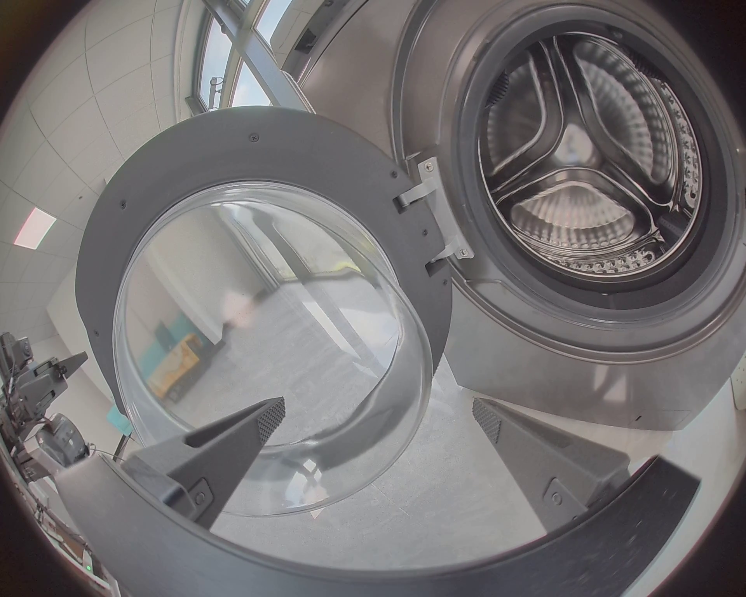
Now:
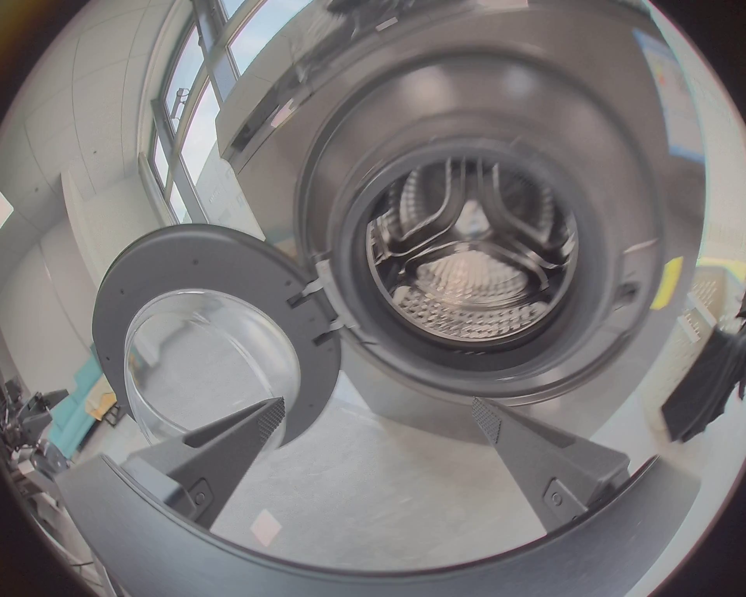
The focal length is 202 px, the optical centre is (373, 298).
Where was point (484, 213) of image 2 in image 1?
[586, 136]
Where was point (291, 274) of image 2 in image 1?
[392, 169]
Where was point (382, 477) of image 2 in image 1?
[467, 462]
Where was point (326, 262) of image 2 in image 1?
[433, 161]
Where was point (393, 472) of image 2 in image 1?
[481, 456]
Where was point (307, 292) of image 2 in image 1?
[413, 197]
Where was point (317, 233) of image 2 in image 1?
[425, 118]
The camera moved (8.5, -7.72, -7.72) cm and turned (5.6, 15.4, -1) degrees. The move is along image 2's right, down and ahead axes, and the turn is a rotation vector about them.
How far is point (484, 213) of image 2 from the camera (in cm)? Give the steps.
Match in image 1: (586, 136)
Lens distortion: too large to triangulate
Estimated depth ≈ 39.2 cm
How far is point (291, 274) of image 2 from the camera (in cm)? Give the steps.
Match in image 1: (392, 169)
Lens distortion: too large to triangulate
Estimated depth ≈ 26.9 cm
